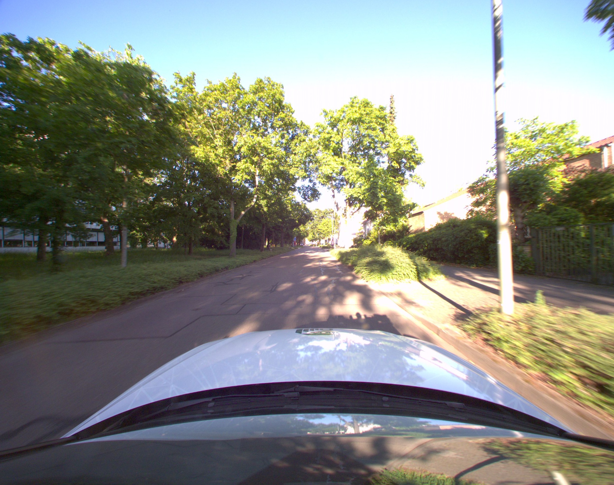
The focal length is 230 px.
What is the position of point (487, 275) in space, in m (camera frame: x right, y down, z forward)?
(6.53, 1.24, 8.51)

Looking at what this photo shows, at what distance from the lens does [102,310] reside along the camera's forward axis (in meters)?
5.42

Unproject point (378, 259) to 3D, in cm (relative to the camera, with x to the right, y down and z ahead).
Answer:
(287, 76, 973)

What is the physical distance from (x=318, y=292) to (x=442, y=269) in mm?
6671

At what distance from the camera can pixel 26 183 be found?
877cm

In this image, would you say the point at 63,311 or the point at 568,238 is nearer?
the point at 63,311

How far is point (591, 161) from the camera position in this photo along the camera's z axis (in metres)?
12.4

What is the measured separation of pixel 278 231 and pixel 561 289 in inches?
1921

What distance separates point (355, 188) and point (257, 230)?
35.8 metres

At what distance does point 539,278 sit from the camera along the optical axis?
743 centimetres

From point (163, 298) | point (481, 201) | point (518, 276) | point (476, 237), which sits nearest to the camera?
point (163, 298)

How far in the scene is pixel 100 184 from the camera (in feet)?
34.0

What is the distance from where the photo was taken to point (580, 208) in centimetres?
856

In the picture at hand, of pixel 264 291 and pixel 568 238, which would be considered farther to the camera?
pixel 568 238

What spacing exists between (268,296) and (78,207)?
9999 mm

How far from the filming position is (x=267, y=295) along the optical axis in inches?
268

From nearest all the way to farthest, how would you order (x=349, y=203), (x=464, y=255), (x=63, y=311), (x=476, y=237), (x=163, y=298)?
(x=63, y=311), (x=163, y=298), (x=476, y=237), (x=464, y=255), (x=349, y=203)

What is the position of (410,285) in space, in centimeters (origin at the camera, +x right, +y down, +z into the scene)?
(333, 146, 770)

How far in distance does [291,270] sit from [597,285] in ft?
37.4

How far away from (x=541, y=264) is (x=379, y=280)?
214 inches

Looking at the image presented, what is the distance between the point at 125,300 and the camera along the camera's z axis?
6.11 metres

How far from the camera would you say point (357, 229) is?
77.4 m
